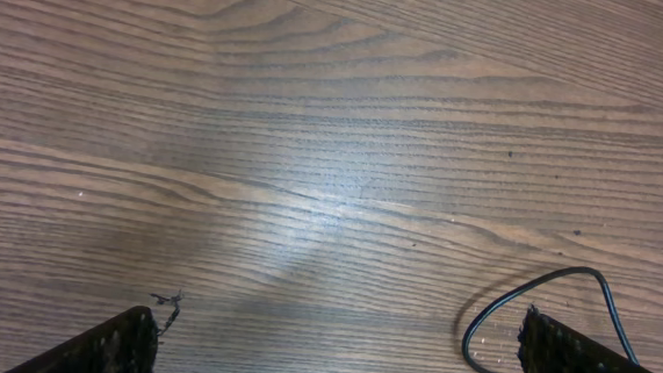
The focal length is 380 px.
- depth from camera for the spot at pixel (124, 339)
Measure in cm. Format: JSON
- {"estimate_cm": 8}
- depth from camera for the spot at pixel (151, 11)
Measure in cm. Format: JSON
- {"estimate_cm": 23}
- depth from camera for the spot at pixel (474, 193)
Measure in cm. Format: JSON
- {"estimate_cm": 27}
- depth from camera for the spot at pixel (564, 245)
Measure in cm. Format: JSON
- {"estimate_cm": 28}
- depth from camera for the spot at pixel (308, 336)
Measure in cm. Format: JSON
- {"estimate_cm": 23}
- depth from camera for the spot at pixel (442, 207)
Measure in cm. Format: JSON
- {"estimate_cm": 26}
